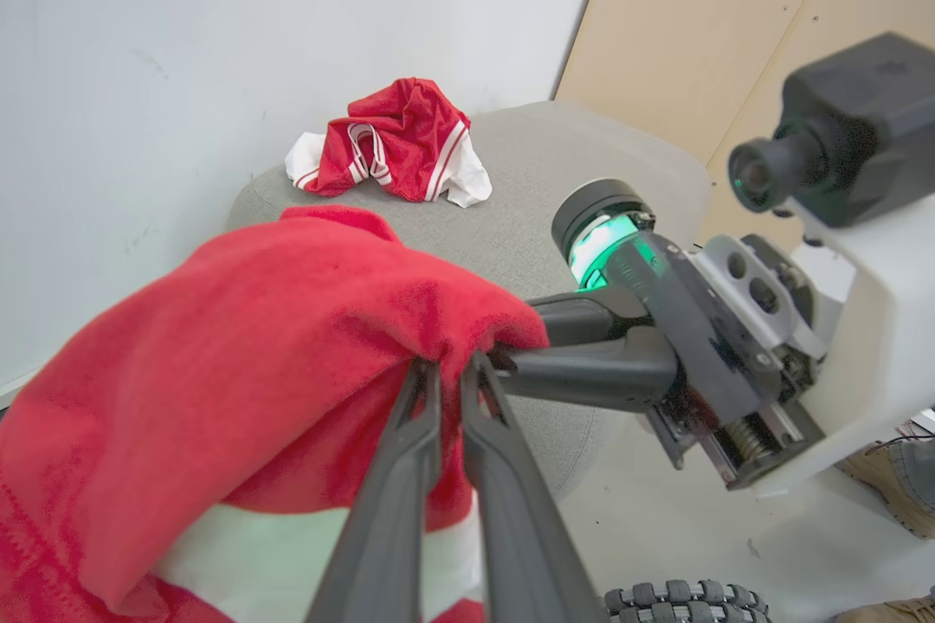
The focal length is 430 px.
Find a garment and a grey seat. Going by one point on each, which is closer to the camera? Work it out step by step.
Garment: at (399, 141), depth: about 51.7 cm
Grey seat: at (549, 145), depth: about 75.1 cm
Depths: 51.7 < 75.1
Closer to the camera: garment
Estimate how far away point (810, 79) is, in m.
0.090
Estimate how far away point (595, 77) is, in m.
1.518
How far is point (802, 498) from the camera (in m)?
0.763
